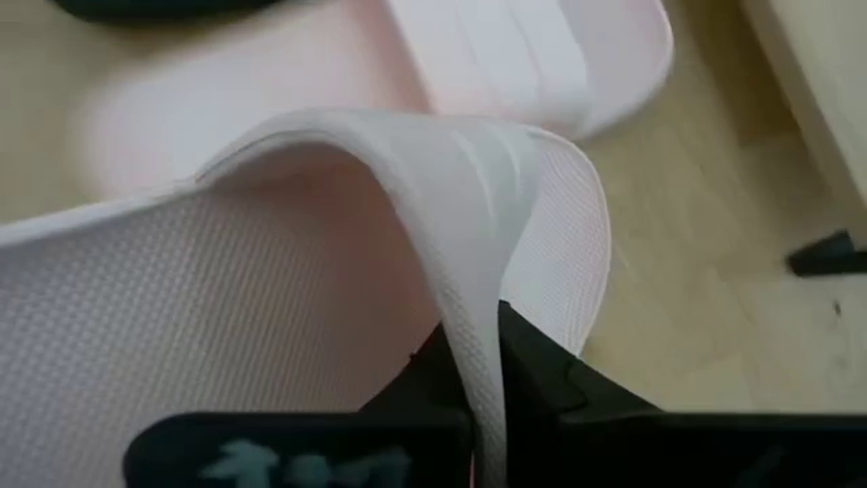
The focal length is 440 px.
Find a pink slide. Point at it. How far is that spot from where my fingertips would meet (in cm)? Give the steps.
Where the fingertips would meet: pixel (477, 320), depth ≈ 10.9 cm
Pink slide: pixel (556, 65), depth ≈ 18.2 cm
Ahead = object depth - fingertip depth = 18.2 - 10.9 = 7.3 cm
Right of the fingertips ≈ 4.0 cm
Down from the fingertips ≈ -9.4 cm
Total distance = √(ahead² + right² + down²) = √(7.3² + 4.0² + (-9.4)²) = 12.6 cm
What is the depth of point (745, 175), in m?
0.230
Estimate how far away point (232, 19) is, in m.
0.205
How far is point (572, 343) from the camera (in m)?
0.179
